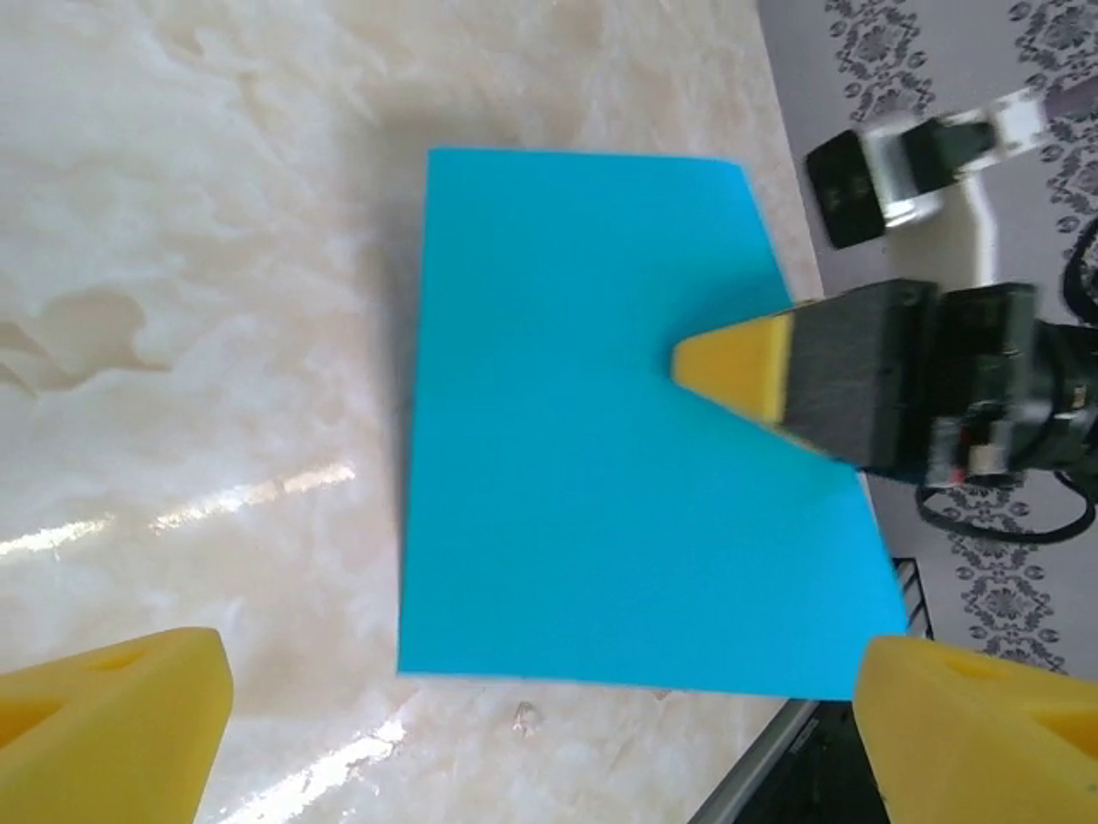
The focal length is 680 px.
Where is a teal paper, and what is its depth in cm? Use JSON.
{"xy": [608, 531], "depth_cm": 22.8}
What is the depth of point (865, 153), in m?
0.222
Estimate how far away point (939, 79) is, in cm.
58.6
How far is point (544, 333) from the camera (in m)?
0.233
